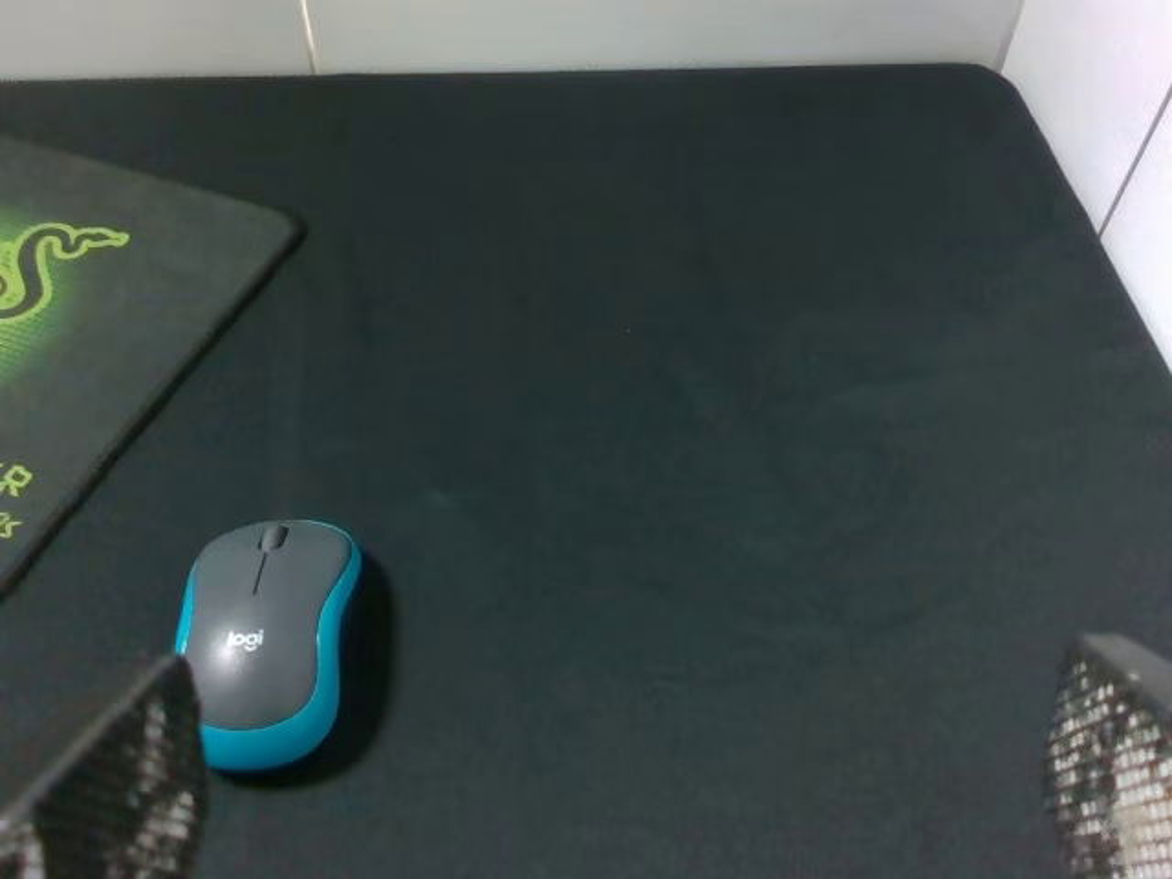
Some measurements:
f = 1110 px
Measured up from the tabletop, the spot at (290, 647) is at 3 centimeters.
